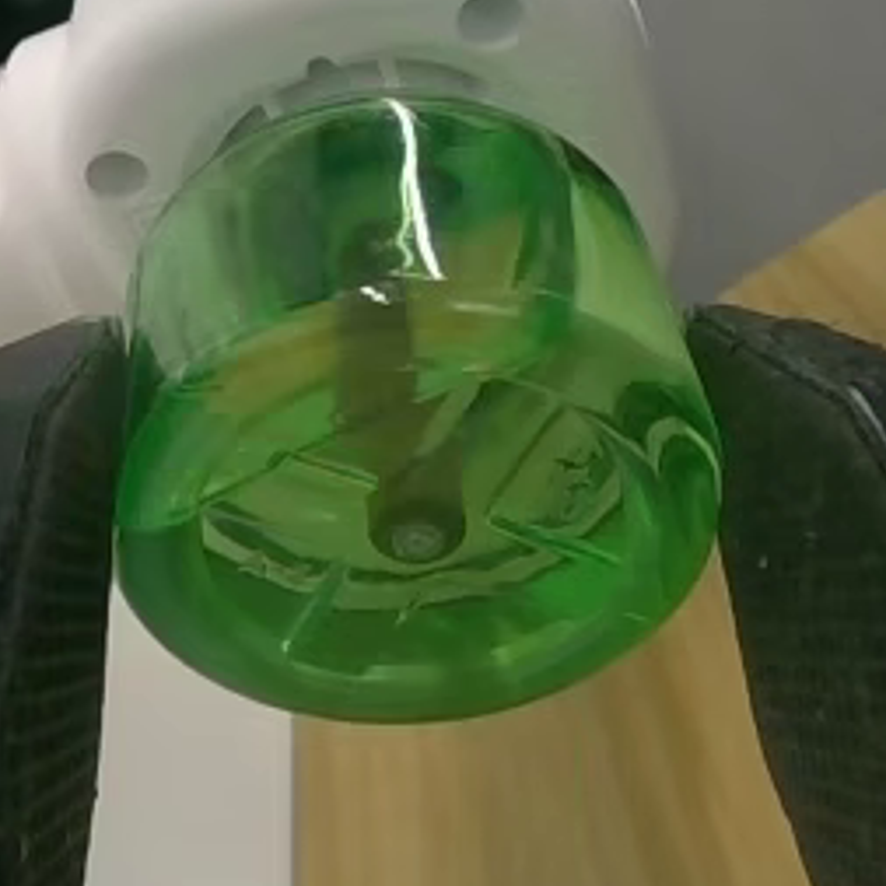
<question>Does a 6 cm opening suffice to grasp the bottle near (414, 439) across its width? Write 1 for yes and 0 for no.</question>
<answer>1</answer>
